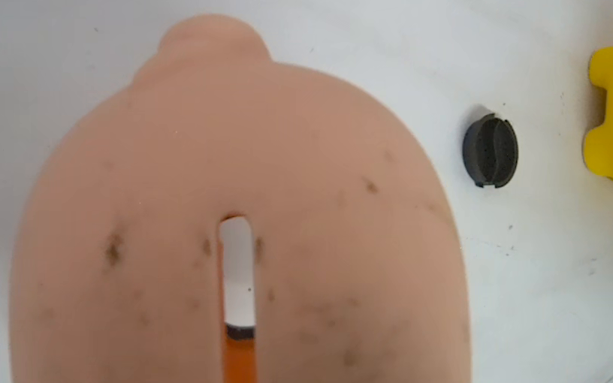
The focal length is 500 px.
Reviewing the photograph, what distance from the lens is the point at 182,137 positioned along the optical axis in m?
0.076

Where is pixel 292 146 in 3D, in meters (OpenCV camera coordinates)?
(-0.003, -0.006, 0.077)

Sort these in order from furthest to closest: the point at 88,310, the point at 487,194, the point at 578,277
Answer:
the point at 578,277, the point at 487,194, the point at 88,310

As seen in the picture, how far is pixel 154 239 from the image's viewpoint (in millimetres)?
70

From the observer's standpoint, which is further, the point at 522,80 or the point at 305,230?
the point at 522,80

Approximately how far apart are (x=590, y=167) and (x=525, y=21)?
9.2 cm

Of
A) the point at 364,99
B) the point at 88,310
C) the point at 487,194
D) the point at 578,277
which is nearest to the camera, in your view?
the point at 88,310

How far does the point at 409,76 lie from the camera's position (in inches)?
9.84

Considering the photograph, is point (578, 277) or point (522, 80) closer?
point (522, 80)

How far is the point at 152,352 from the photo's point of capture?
2.63 inches

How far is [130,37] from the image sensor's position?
0.177 m

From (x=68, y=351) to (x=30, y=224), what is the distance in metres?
0.020

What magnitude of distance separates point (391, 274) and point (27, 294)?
0.054 meters

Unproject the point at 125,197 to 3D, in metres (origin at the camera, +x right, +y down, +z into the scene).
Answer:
(-0.027, 0.001, 0.071)

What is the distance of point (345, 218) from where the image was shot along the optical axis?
0.246 ft

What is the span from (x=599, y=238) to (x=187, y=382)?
0.329 metres

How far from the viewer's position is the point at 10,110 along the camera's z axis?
0.509ft

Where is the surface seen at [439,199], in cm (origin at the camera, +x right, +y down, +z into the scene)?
(2.2, 0.2, 8.8)

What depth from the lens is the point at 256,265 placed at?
7.0cm

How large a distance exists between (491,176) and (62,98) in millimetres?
206

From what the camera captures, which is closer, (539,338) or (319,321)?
(319,321)

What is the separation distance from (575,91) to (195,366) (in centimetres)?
31.8

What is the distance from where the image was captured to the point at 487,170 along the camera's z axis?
0.891ft
